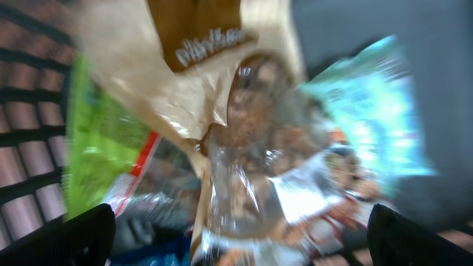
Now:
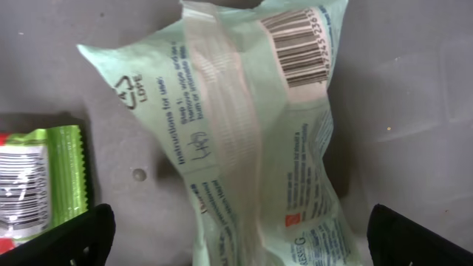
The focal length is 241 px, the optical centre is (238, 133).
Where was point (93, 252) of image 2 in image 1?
on the gripper
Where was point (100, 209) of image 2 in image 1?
on the gripper
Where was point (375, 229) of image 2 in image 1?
on the gripper
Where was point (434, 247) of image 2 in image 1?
on the gripper
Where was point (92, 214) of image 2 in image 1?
on the gripper
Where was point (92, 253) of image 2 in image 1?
on the gripper
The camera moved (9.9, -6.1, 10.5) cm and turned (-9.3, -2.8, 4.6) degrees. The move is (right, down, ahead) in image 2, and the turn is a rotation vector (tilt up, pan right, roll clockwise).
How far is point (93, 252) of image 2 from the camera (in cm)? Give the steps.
Same point in image 1: it moves with the camera, so can't triangulate
Depth by eye: about 8.5 cm
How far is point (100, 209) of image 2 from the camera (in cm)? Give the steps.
Same point in image 1: it moves with the camera, so can't triangulate
Depth by eye: about 8.8 cm
